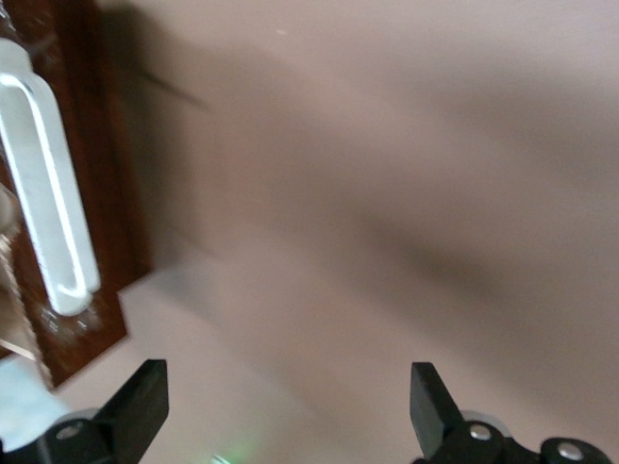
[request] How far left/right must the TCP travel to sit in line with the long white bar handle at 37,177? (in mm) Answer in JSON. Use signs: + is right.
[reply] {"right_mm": -203}
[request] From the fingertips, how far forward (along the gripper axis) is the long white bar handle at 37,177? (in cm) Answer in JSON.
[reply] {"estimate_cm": 16.6}
